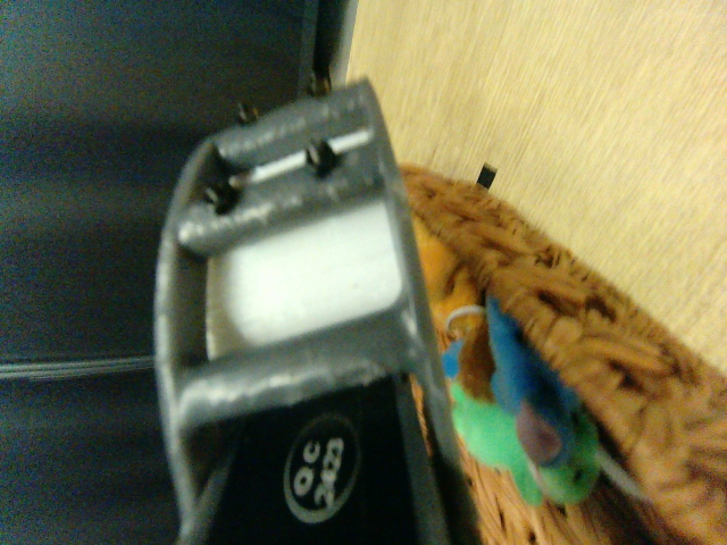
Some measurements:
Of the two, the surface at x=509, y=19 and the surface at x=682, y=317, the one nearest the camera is the surface at x=682, y=317.
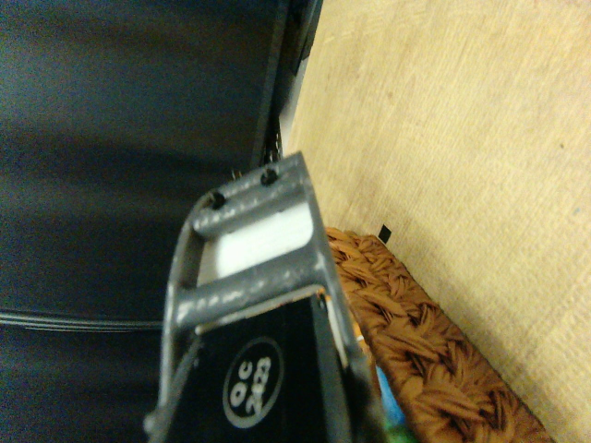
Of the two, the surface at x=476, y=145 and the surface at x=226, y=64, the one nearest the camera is the surface at x=476, y=145.
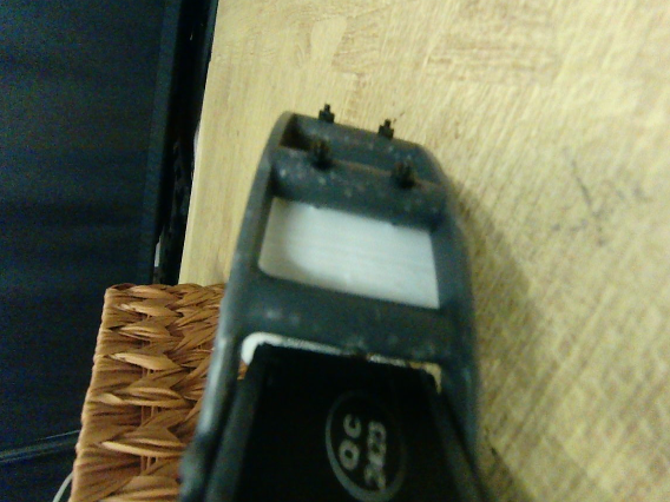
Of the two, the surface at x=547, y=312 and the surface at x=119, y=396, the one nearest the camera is the surface at x=547, y=312.
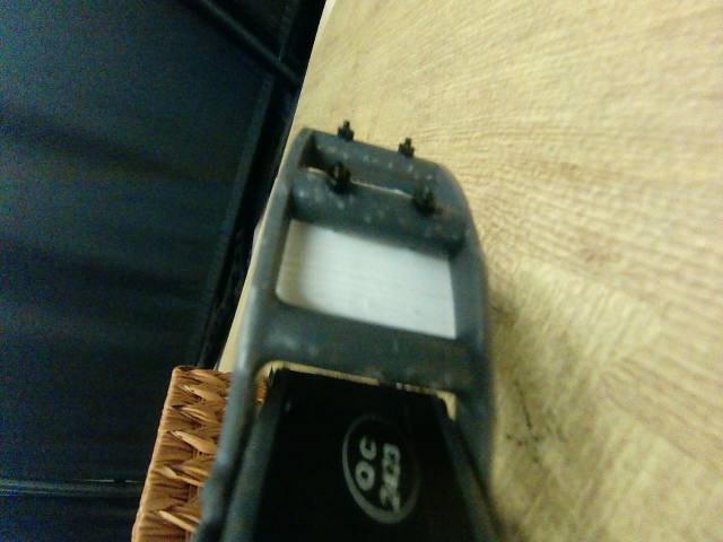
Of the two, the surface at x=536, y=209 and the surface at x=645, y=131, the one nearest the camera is the surface at x=645, y=131.
